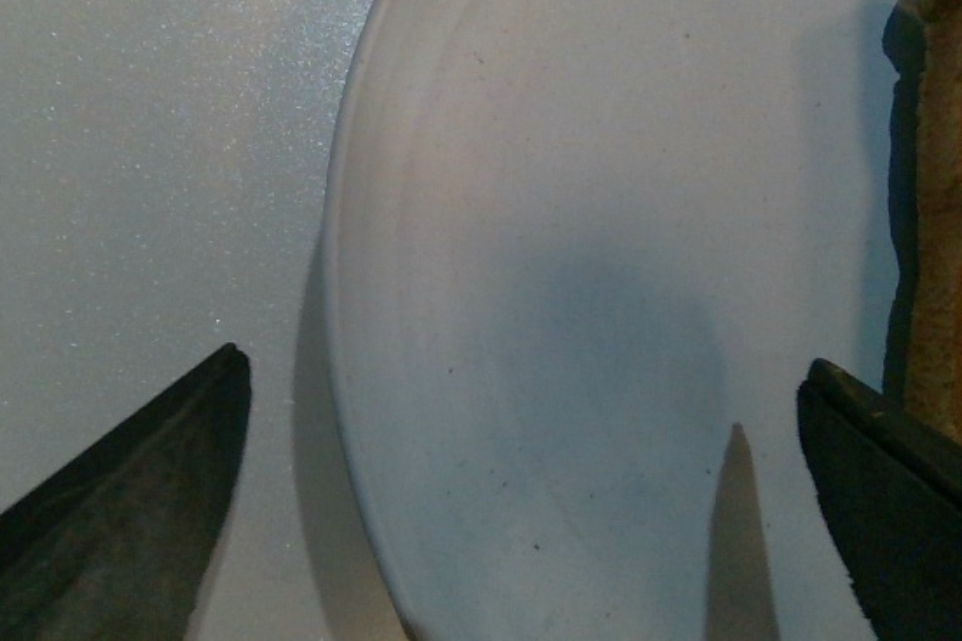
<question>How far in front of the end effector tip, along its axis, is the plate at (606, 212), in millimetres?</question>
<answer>Approximately 25 millimetres</answer>
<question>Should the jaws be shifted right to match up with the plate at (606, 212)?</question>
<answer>Yes</answer>
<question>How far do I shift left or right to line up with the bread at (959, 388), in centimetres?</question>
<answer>Right 6.9 centimetres</answer>
